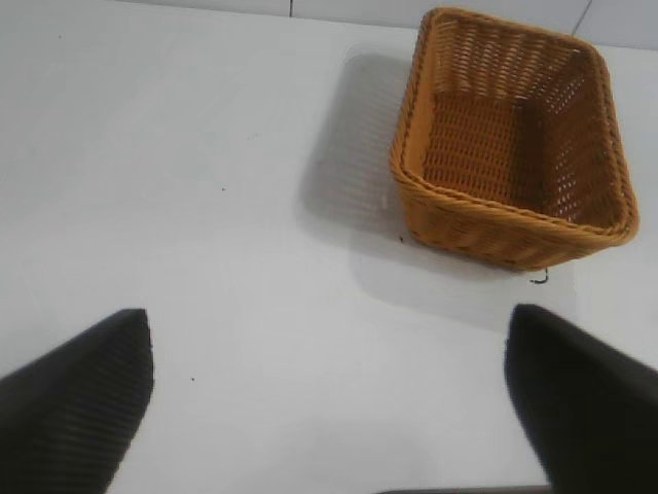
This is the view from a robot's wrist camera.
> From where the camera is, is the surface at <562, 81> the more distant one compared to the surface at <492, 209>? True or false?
True.
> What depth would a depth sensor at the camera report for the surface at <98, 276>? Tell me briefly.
Approximately 40.6 cm.
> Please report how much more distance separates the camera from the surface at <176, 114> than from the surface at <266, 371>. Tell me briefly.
About 16.4 cm.
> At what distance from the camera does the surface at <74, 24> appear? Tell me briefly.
61.4 cm.
